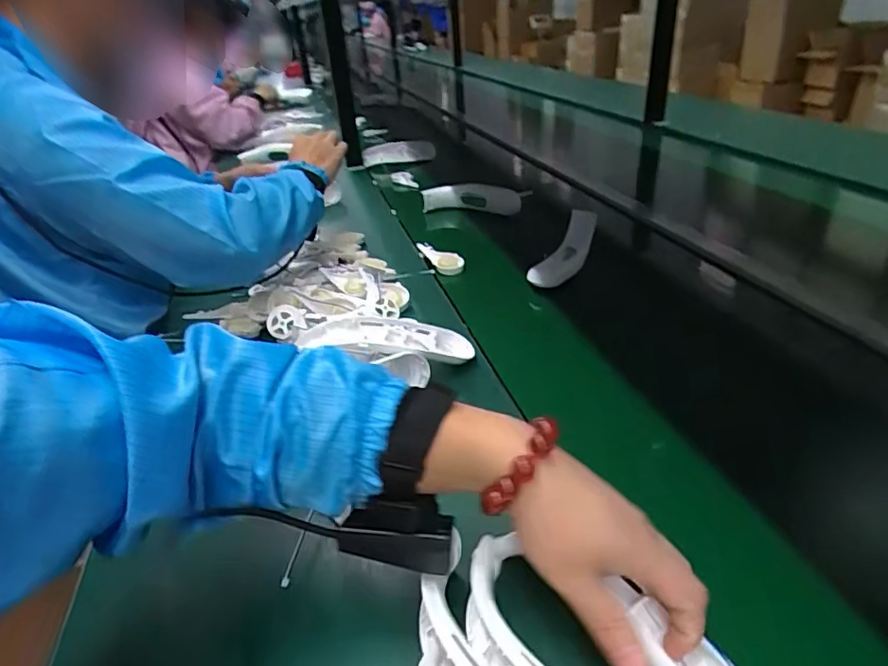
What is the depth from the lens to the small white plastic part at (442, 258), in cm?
89.2
